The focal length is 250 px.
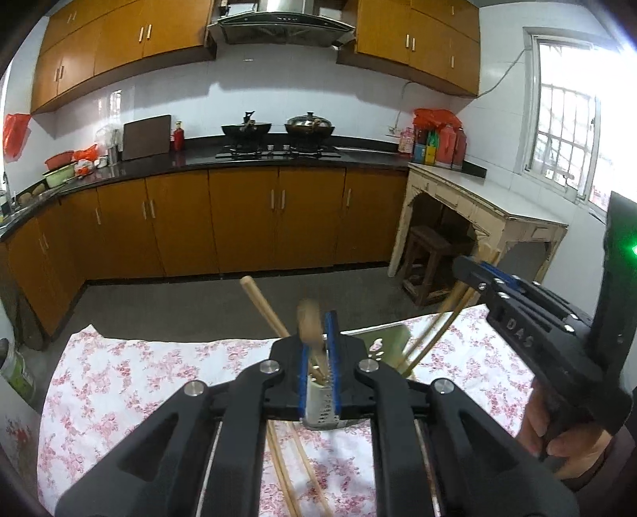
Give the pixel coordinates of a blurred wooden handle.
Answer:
(309, 324)

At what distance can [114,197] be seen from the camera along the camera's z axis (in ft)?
3.372

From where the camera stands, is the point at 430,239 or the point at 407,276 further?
the point at 407,276

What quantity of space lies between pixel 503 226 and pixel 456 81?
1.409m

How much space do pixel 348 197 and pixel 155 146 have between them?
4.751 feet

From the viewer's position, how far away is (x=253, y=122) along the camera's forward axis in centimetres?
118.1

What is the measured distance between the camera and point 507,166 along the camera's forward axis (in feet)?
4.283

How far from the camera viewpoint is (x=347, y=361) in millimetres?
83

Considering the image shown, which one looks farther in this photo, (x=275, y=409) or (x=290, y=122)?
(x=290, y=122)

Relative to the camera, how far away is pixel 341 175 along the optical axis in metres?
1.341

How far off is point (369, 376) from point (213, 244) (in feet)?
4.812

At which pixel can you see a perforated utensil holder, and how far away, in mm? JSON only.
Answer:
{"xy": [322, 414], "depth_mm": 255}

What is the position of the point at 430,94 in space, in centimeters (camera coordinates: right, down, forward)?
(101.8, -148.5, 165.5)

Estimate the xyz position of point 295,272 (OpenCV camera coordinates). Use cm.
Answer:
(-15.5, 8.7, 168.6)

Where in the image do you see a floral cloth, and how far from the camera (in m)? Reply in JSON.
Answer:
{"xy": [131, 374], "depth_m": 0.296}

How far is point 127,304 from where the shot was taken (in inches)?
47.32

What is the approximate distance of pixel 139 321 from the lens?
1.113 metres

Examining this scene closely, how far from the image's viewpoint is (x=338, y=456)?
250mm

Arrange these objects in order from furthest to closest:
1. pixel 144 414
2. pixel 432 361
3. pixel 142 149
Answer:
pixel 142 149 → pixel 432 361 → pixel 144 414

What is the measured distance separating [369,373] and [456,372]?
0.424 metres
